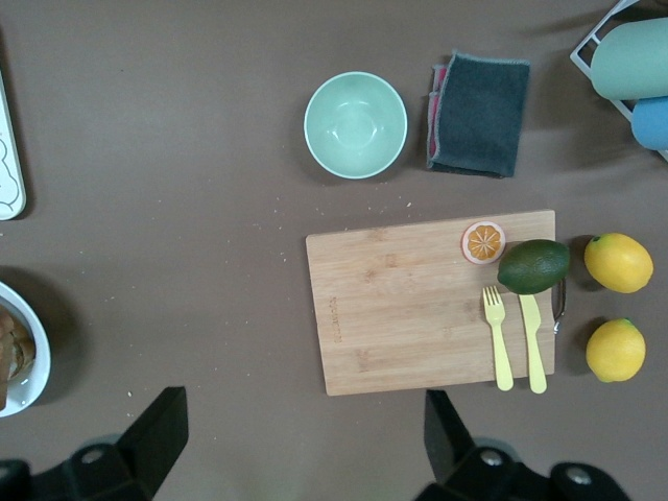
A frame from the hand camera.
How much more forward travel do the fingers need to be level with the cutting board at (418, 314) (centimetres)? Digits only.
38.6
